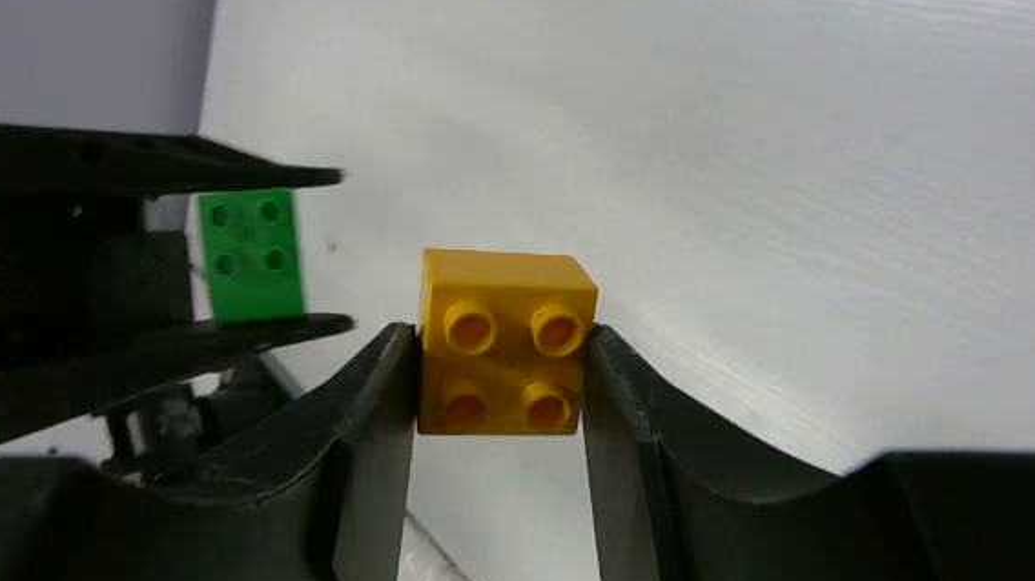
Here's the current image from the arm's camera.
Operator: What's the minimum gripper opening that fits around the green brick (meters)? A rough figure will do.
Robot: 0.03 metres.
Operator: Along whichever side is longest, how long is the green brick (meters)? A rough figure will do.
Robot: 0.04 metres.
